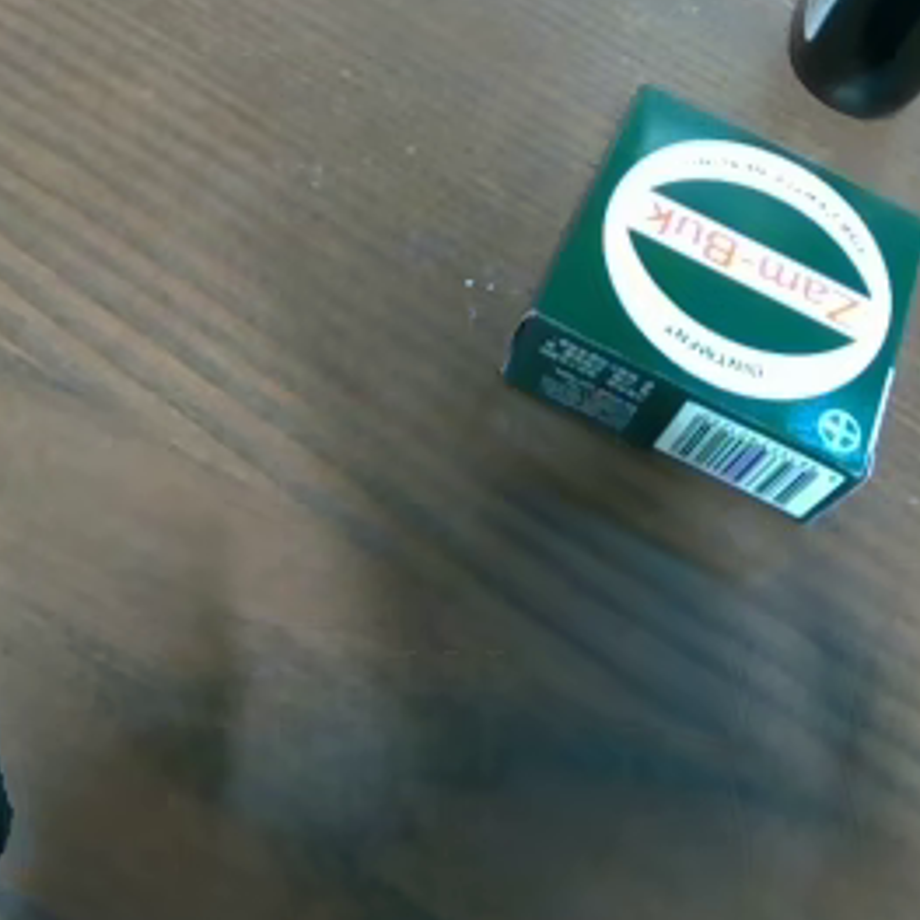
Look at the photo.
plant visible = no
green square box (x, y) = x=732, y=302
